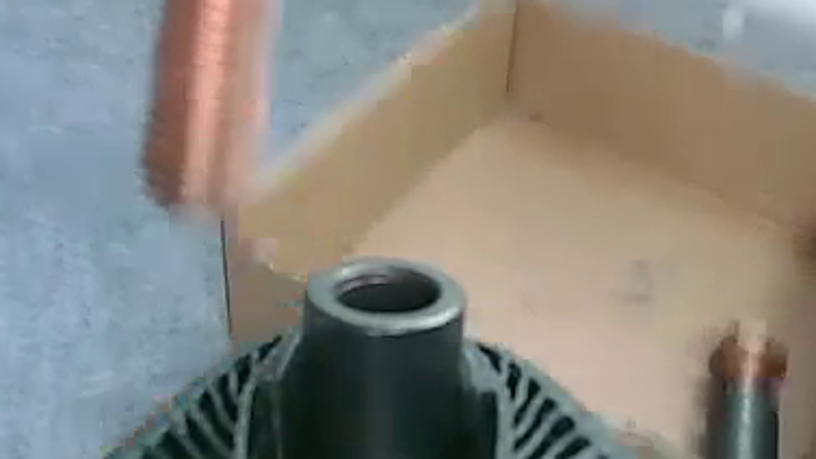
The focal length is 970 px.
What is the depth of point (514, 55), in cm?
35.4
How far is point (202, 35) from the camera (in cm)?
7.5
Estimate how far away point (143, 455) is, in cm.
9.6
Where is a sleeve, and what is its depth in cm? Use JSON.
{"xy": [379, 408], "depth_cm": 10.6}
